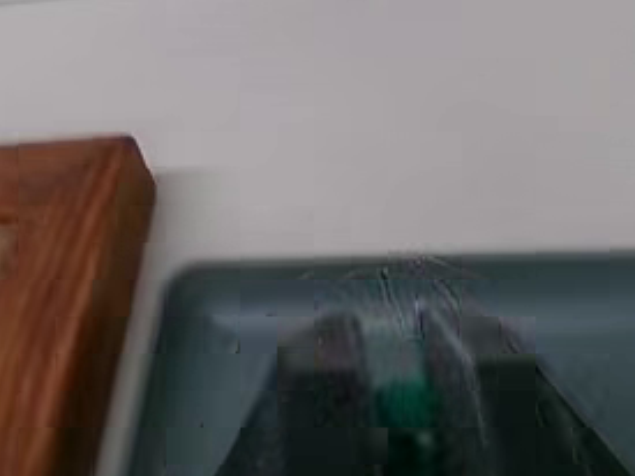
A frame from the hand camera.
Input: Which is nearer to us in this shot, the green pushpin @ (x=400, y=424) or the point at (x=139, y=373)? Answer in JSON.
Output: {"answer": "green pushpin @ (x=400, y=424)"}
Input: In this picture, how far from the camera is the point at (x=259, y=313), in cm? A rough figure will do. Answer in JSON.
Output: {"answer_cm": 15}
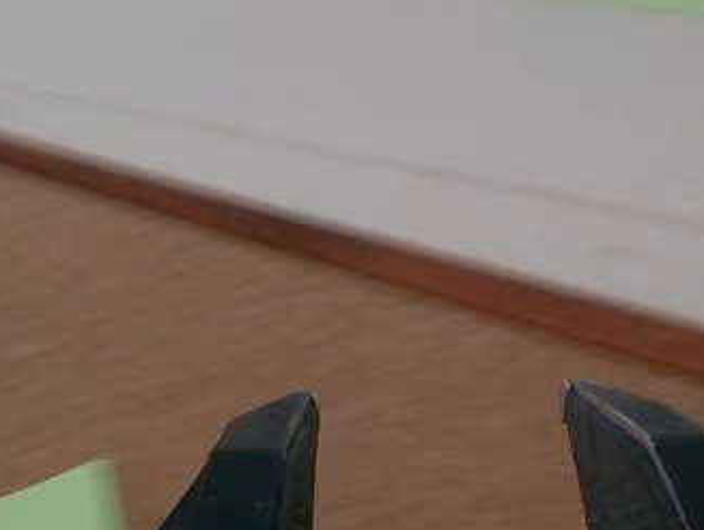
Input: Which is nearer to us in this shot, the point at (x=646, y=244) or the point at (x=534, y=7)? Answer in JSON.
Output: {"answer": "point at (x=646, y=244)"}
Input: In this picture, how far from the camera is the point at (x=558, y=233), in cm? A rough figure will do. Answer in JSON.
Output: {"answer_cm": 26}
